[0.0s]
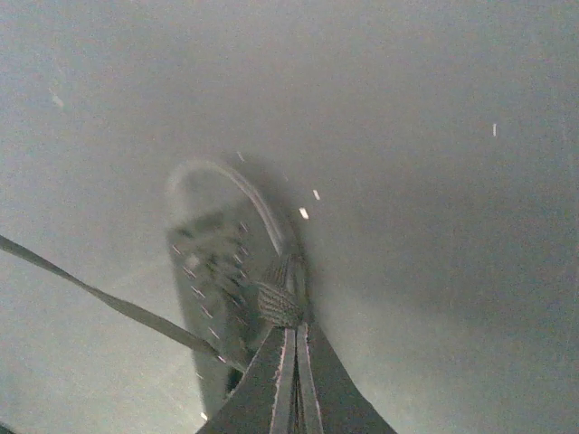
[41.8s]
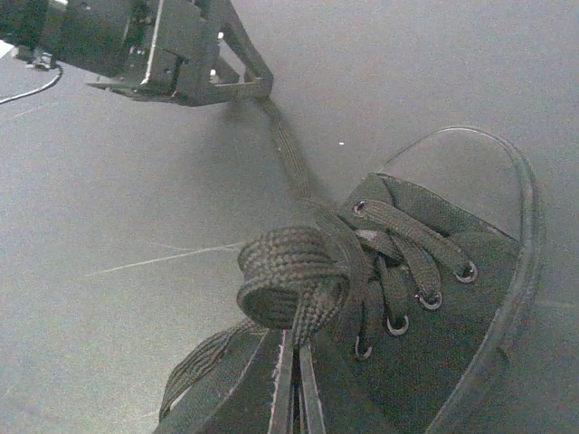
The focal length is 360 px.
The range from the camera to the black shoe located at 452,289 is 13 cm.
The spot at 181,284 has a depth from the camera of 21 cm.
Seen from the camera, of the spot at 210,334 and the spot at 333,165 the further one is the spot at 333,165.
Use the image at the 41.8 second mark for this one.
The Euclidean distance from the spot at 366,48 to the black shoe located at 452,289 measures 21 cm.
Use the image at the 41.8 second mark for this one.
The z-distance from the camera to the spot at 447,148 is 15 cm.
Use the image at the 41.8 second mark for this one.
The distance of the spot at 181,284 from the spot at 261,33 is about 24 cm.
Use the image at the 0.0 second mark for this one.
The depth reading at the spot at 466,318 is 22 cm.
